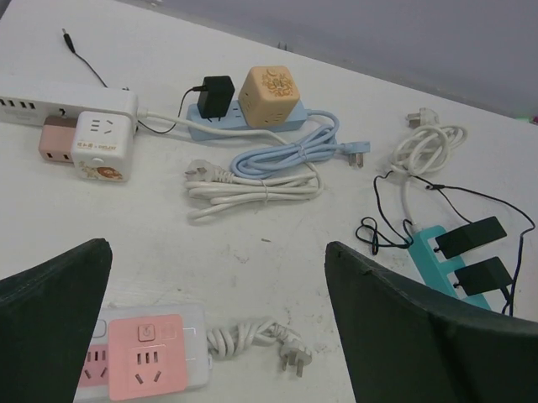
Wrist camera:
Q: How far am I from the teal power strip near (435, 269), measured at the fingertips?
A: ~0.427 metres
